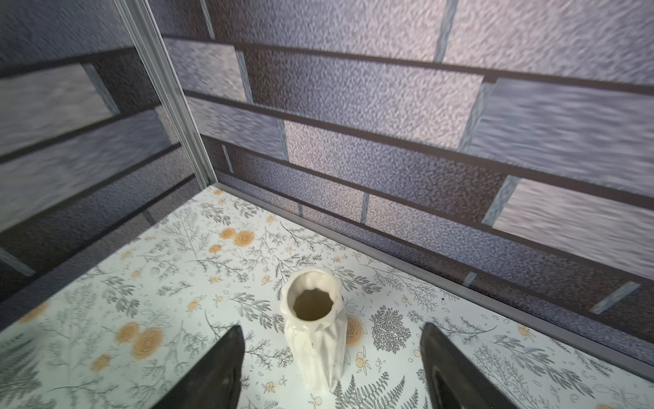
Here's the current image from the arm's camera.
1. How far forward is the white vase at pixel x=314, y=338, measured from the fingertips along where the gripper points, in centimetres? Just the number.
6.6
2. Check whether the white vase at pixel x=314, y=338 lies right of the TCP. (yes/no)
No.
